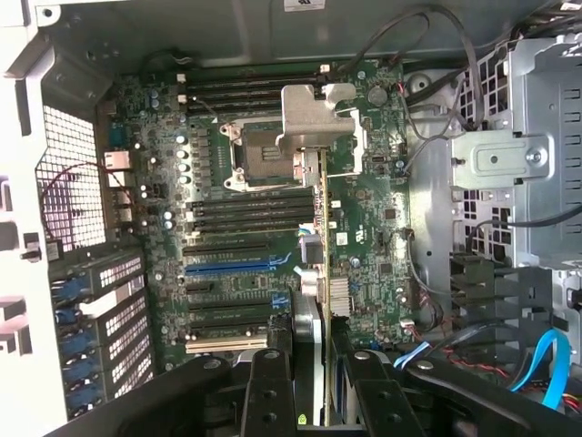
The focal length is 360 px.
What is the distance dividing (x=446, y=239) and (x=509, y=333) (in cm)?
12.0

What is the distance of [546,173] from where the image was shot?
0.996ft

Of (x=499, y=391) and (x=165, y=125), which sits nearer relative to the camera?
(x=499, y=391)

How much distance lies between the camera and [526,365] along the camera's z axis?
306mm

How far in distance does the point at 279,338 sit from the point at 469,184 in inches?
9.67

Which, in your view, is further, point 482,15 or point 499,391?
point 482,15

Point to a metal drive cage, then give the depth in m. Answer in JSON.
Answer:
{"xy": [527, 154], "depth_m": 0.302}

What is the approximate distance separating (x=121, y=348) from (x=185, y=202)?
5.75 inches

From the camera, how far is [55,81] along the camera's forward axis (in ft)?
0.827

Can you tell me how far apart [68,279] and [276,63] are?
0.901 ft

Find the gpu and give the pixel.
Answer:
(324,264)

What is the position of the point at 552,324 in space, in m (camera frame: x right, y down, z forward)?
(0.228, 0.088, 0.307)

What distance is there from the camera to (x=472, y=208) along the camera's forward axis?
373mm

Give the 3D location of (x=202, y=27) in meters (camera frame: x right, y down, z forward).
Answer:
(-0.072, -0.160, 0.291)

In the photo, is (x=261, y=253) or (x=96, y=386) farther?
(x=261, y=253)

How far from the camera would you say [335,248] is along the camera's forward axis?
1.256ft

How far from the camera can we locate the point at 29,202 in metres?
0.226

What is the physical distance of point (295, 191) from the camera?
0.375m

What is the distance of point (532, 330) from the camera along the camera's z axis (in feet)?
1.011
